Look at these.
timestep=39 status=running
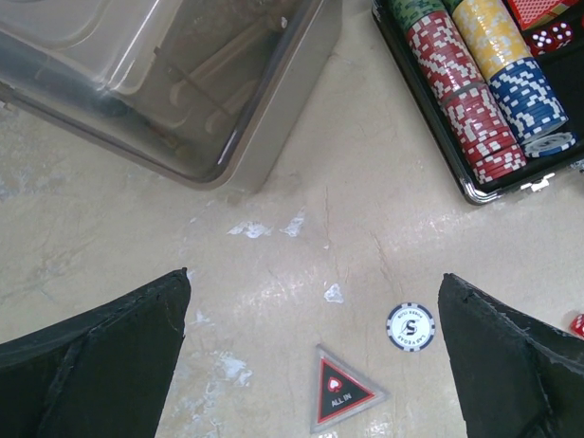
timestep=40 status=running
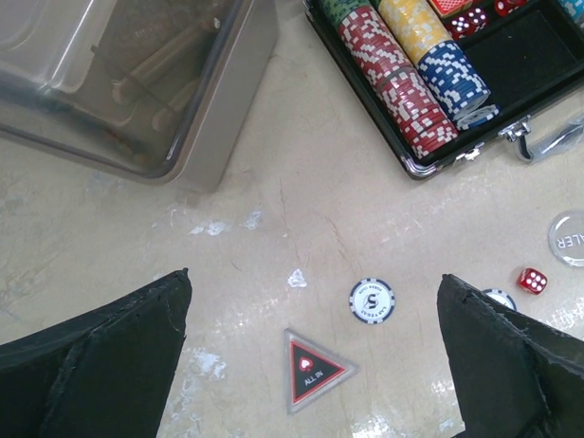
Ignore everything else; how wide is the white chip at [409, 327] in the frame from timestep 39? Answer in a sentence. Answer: For the white chip at [409, 327] in the frame from timestep 39, the width is 4.1 cm.
